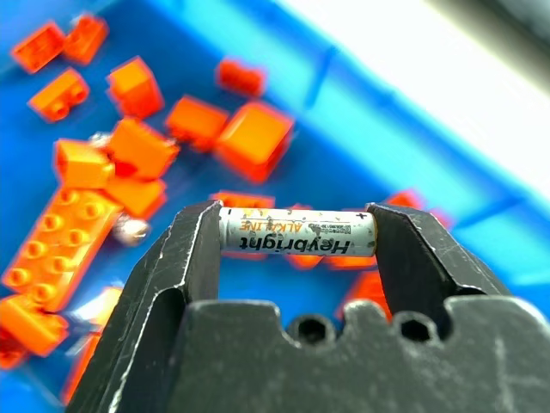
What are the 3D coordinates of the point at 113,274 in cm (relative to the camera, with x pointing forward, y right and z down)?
(17.5, -8.2, 3.6)

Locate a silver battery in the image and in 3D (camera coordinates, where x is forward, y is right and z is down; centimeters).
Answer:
(296, 233), at (10.2, 0.8, 0.9)

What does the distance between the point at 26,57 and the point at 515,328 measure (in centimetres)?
25.9

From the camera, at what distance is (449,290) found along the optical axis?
0.205 feet

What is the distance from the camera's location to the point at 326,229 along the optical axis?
102 mm

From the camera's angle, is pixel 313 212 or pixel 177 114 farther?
pixel 177 114

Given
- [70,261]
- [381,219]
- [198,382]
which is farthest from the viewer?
[70,261]

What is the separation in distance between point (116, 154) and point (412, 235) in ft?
0.515

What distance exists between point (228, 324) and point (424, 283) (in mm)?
42

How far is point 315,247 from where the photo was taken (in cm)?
10.2

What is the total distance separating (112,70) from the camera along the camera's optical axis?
0.683ft

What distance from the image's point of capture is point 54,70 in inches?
8.11

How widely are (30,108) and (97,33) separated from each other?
0.206 feet

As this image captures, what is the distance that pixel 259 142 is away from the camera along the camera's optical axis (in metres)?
0.178

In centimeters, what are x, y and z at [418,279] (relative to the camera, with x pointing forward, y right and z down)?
(7.3, 3.2, 1.6)

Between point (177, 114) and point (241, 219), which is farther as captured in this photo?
point (177, 114)

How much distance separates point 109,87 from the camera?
0.672 ft

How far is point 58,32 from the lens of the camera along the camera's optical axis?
0.664ft
